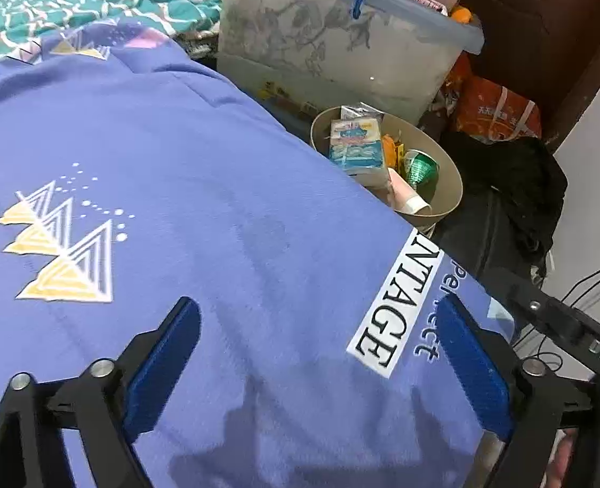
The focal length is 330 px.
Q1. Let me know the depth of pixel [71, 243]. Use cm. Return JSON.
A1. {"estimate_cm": 19.1}

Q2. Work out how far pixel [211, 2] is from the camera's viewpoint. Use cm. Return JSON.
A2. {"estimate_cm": 56.2}

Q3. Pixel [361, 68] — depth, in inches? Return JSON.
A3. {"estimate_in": 16.7}

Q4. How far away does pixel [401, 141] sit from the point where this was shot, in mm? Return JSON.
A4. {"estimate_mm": 472}

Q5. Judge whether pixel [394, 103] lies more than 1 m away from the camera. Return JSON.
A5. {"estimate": false}

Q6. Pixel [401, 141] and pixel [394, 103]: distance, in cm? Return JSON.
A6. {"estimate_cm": 6.0}

